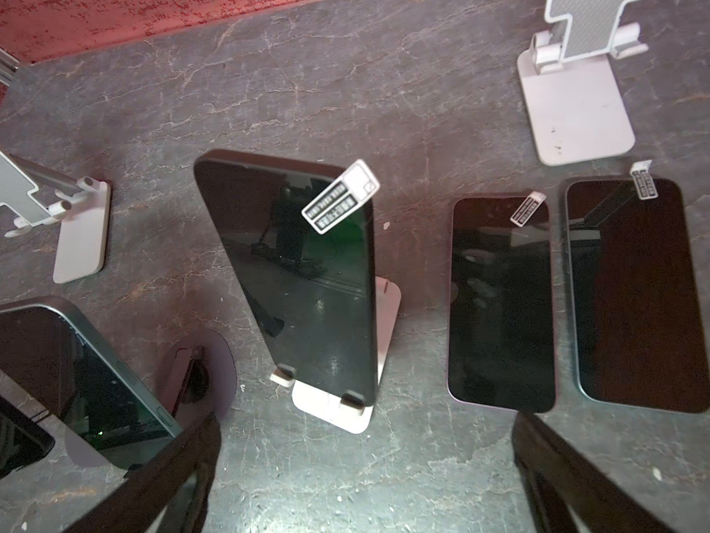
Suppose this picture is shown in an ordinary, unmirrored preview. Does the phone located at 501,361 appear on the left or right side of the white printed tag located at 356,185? right
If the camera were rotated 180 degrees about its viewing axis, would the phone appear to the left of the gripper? yes
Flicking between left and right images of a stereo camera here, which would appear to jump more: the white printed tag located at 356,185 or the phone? the white printed tag
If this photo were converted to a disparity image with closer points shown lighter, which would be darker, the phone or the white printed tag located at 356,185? the phone
